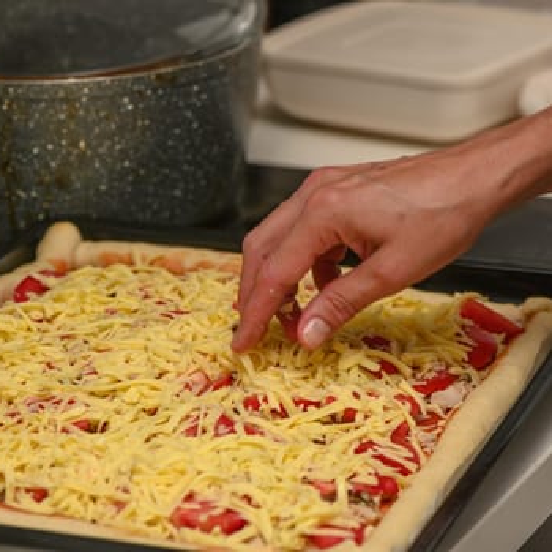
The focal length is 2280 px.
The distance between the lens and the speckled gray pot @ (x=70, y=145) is 168cm.
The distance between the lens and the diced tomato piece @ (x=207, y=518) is 125cm.
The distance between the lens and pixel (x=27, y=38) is 174cm.
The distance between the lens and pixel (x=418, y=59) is 201cm.
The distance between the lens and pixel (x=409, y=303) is 152cm.
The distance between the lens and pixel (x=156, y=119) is 170cm.
